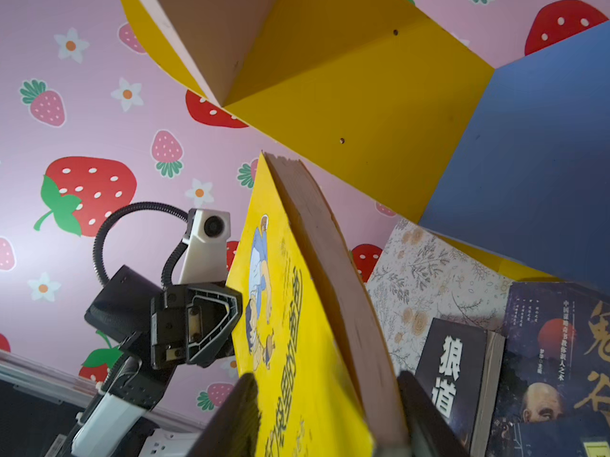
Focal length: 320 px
Operator: distance camera the point at 199,259
Robot: 34.0 cm
Operator: Between the point at 198,228 and the point at 449,274, what's closest to the camera?
Robot: the point at 198,228
Operator: how about the point at 404,248, is it farther than 50 cm from the camera
Robot: yes
Operator: Camera-wise, the point at 115,117 or the point at 350,139, which is closer?
Robot: the point at 350,139
Operator: In this picture, how far from the camera is the point at 561,352?
Robot: 29.1 cm
